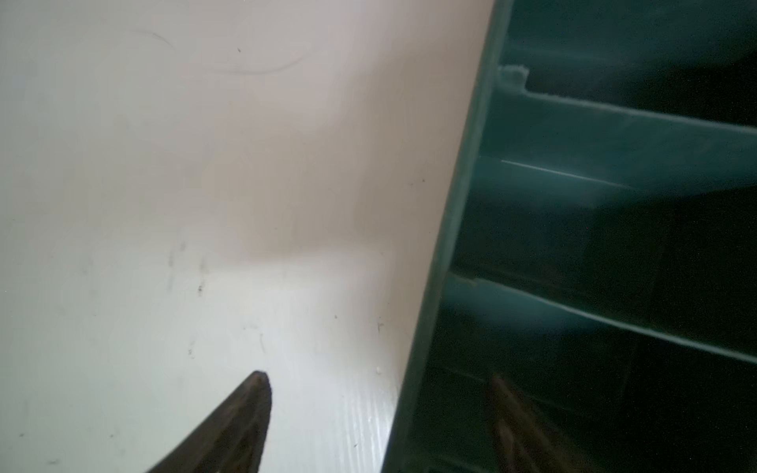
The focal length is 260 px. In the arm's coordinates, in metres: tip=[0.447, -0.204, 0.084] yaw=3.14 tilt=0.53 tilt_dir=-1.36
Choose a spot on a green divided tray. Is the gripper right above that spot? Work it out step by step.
Green divided tray: pixel (592, 284)
Spot straight below the gripper: (389, 330)
Offset right in the picture ≈ 0.113 m
Offset up in the picture ≈ 0.028 m
Picture right, in the arm's axes = (cos(yaw), sin(yaw)) = (cos(3.14), sin(3.14)) = (-1.000, 0.002)
Picture up, in the arm's axes = (-sin(yaw), cos(yaw)) = (-0.002, -1.000)
Move = offset right · picture right + offset up · picture up = 0.113 · (-1.000, 0.002) + 0.028 · (-0.002, -1.000) = (-0.113, -0.028) m
Goal = tip + move = (0.447, -0.204) + (-0.113, -0.028) = (0.334, -0.232) m
Length of the move = √((-0.113)² + (-0.028)²) = 0.116 m
Lined up (within 0.02 m)? 0.116 ≥ 0.02, so no
